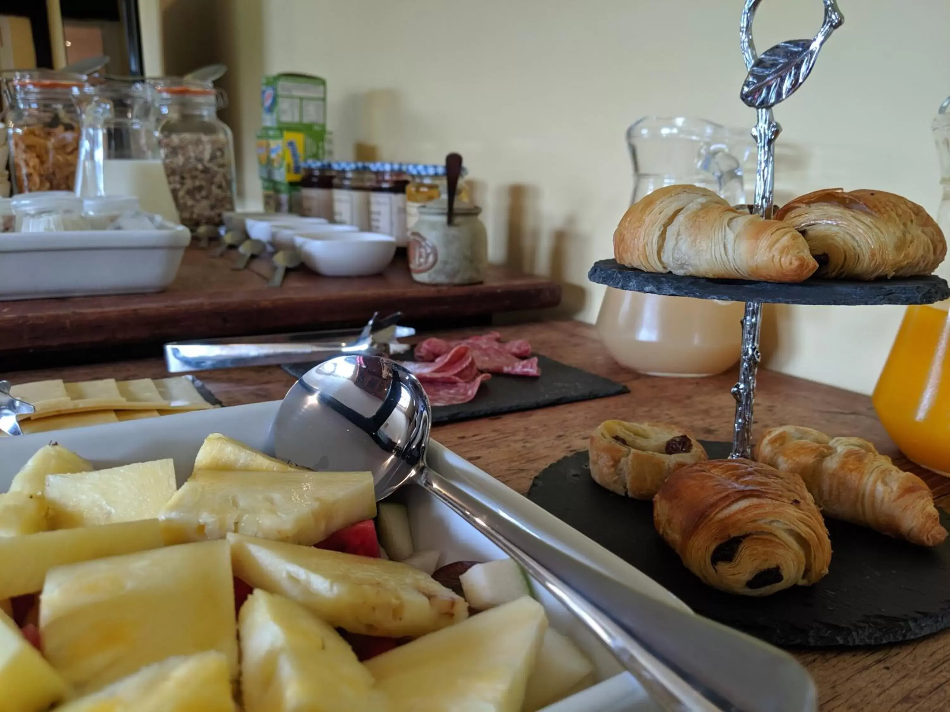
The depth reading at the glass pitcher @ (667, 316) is 839 millimetres.
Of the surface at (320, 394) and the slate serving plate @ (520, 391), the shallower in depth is the surface at (320, 394).
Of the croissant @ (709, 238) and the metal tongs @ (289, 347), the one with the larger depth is the metal tongs.
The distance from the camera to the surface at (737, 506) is 511 millimetres.
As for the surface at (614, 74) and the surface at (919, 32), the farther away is the surface at (614, 74).
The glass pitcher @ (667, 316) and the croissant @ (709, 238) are 301 millimetres apart.
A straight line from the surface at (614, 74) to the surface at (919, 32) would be 326 millimetres long.
